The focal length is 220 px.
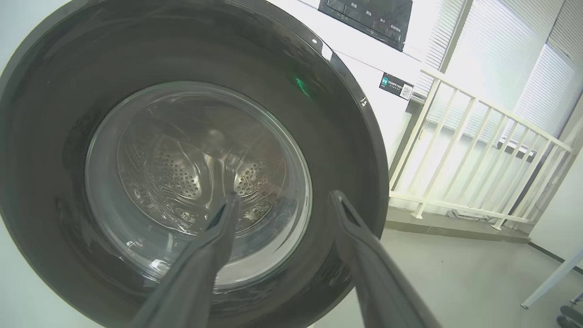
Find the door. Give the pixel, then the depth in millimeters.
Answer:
(55, 137), 246 millimeters

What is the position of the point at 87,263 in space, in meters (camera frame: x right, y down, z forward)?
(-0.296, 0.124, 0.302)

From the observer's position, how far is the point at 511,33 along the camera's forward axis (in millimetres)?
1455

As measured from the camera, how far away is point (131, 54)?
0.754 feet

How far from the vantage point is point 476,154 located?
175.7 cm

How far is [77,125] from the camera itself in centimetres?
25.5

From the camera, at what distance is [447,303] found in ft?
3.248

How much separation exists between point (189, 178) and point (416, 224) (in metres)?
1.742

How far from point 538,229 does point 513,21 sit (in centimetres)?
202.0

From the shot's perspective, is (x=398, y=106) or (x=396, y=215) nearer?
(x=398, y=106)

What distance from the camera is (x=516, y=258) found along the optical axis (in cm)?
170.2

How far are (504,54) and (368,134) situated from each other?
2.089 m

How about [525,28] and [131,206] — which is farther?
[525,28]

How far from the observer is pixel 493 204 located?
6.667 ft

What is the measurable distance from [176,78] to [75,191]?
207 millimetres

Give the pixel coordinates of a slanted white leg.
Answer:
[551, 282]

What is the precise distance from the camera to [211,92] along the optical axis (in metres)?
0.288

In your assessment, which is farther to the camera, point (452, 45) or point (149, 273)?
point (452, 45)

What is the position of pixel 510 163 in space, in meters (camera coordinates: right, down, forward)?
(1.953, -0.124, 1.908)
